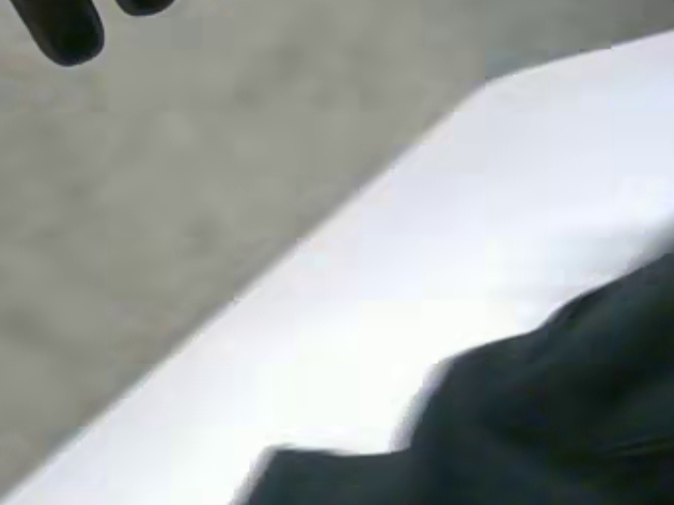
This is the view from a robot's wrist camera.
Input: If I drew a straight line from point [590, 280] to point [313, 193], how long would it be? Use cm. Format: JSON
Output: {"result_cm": 42.1}
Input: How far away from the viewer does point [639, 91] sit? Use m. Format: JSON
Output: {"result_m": 0.655}
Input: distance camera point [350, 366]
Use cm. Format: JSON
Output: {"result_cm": 51.2}
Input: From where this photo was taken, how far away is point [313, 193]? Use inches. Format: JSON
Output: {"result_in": 32.2}
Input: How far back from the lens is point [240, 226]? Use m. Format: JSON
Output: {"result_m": 0.767}
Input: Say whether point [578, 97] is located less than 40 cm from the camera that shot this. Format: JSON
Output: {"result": false}
